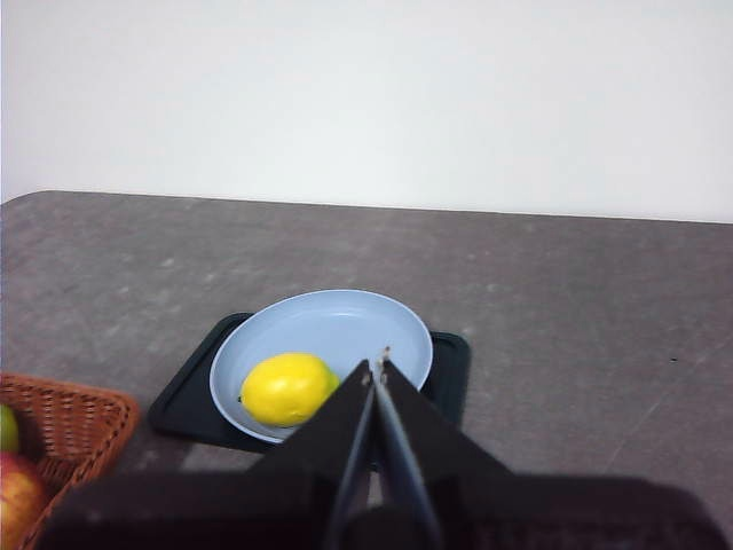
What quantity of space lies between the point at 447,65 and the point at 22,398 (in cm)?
58.5

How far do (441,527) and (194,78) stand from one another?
0.826 meters

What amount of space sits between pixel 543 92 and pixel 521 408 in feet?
1.363

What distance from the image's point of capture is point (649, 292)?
1.846ft

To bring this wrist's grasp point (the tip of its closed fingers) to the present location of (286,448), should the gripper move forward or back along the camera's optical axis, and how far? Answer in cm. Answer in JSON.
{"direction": "back", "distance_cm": 3.7}

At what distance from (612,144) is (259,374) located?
0.532 metres

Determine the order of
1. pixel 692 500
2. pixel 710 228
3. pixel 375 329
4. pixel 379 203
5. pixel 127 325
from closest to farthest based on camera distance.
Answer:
pixel 692 500 < pixel 375 329 < pixel 127 325 < pixel 710 228 < pixel 379 203

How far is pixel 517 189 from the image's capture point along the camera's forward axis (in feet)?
2.396

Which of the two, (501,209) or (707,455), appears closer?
(707,455)

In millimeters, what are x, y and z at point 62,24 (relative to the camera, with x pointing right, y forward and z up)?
(-477, 785, 379)

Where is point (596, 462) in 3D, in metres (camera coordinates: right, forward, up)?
(0.166, 0.392, -0.143)

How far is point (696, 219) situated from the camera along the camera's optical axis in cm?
68.9

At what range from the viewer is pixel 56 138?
0.900 metres

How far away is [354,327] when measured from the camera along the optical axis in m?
0.527

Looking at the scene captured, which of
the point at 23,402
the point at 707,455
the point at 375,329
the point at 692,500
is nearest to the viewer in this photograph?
the point at 692,500

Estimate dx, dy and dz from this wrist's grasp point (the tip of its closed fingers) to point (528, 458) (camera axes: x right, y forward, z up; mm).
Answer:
(116, 275, -113)

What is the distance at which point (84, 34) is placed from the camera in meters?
0.784

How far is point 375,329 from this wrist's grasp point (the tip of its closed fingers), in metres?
0.396

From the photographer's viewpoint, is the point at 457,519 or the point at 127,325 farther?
the point at 127,325

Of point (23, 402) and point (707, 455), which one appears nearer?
point (707, 455)

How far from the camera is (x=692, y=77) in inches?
23.86

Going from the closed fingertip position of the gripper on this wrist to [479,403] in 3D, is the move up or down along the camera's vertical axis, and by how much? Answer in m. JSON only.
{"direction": "down", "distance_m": 0.084}

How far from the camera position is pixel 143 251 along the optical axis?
0.731 m

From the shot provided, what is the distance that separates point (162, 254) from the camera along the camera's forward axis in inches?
28.26

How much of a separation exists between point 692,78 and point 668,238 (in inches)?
7.54

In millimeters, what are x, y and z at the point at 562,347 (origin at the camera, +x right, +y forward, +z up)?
(181, 500, -72)

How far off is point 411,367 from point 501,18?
440mm
